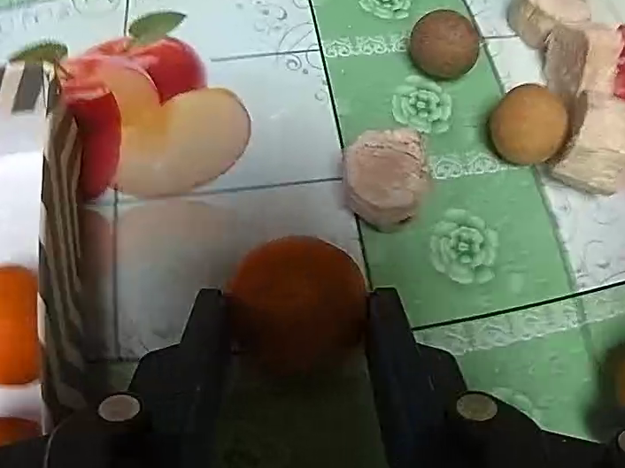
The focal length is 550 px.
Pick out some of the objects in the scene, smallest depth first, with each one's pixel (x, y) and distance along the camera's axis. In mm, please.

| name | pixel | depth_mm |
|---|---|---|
| beige cylindrical chunk | [387, 179] | 135 |
| round brown ball | [529, 125] | 144 |
| beige cylindrical chunk | [580, 57] | 153 |
| round brown ball | [444, 44] | 160 |

